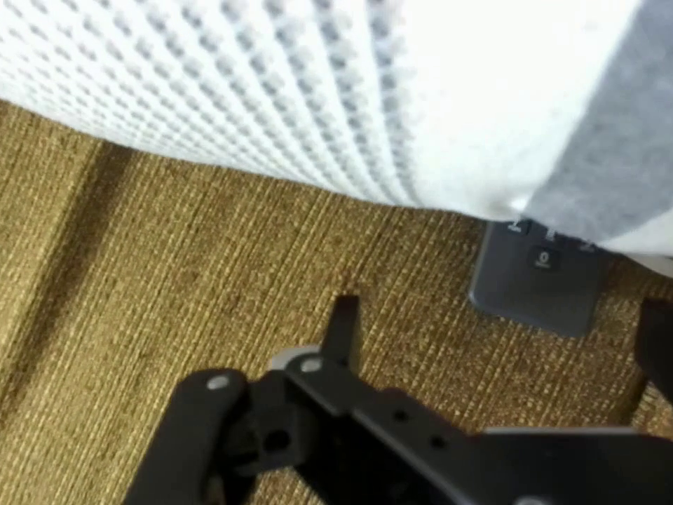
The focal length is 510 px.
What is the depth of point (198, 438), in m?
0.089
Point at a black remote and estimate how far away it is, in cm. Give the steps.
Position in the image: (539, 280)
Endpoints: (477, 257), (600, 294)
Span in pixels = √((600 - 477)² + (294 - 257)²) = 128 px
Physical span ≈ 4.5 cm
Distance = focal length × physical span / span in pixels = 510 × 4.5 / 128 = 17.9 cm
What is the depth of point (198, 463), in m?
0.084
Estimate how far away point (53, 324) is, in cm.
22.3
